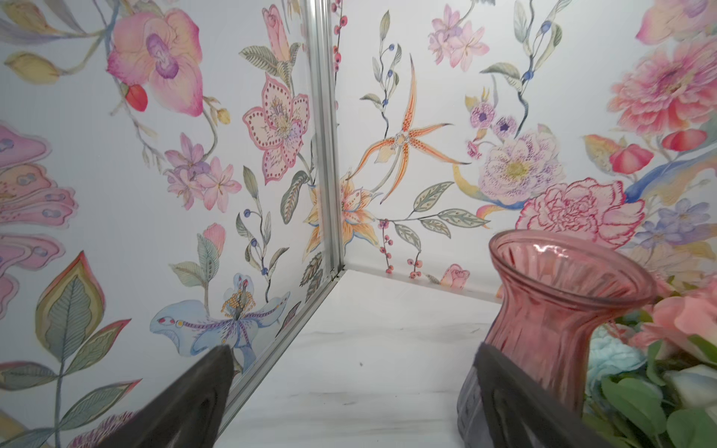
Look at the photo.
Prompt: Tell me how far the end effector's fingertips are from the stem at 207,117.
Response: Approximately 0.334 m.

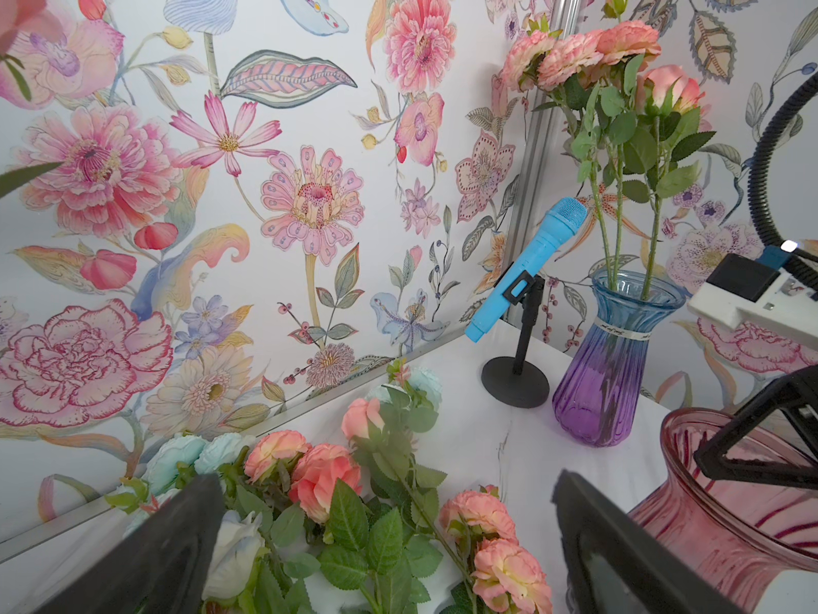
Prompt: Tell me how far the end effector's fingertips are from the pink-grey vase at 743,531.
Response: Approximately 0.226 m.

